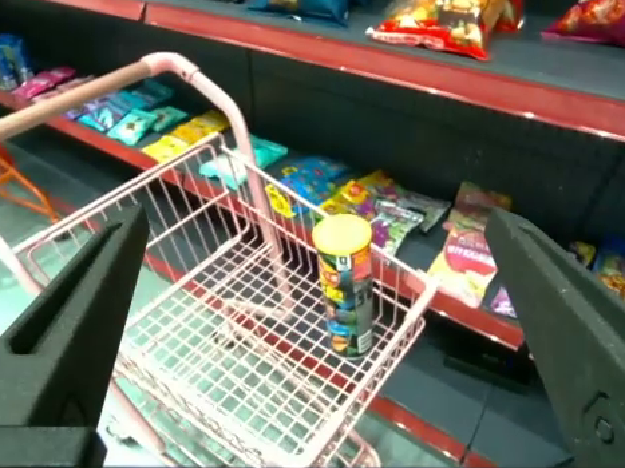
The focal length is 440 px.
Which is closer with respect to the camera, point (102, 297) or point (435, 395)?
point (102, 297)

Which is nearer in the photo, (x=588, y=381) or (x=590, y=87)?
(x=588, y=381)

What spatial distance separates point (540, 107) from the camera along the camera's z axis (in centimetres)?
55.0

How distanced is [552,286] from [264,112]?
1182 mm

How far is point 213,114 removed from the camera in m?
1.272

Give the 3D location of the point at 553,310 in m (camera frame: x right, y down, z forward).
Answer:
(0.050, 0.016, 0.095)

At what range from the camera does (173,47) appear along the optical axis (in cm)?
126.5

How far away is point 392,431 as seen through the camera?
3.596 feet

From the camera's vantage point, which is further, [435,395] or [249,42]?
[435,395]

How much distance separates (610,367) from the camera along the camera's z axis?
77mm

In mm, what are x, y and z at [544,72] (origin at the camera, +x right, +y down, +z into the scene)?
(287, -201, 563)

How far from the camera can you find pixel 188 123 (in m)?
1.229

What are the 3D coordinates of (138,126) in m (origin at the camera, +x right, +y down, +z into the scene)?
(-0.486, -0.301, 1.197)

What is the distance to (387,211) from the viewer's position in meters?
0.937

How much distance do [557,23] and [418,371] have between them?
2.620 ft

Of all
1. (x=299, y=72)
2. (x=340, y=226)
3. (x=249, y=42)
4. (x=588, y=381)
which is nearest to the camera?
(x=588, y=381)

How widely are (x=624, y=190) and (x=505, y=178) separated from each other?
20.5cm

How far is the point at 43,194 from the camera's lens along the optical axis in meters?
1.682

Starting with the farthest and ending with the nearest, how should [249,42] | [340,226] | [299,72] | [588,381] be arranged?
[299,72], [249,42], [340,226], [588,381]

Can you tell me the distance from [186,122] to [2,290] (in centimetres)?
95.2

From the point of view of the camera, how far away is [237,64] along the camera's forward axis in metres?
1.173

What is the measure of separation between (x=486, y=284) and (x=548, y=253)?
75.9cm

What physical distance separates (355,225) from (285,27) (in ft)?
1.279
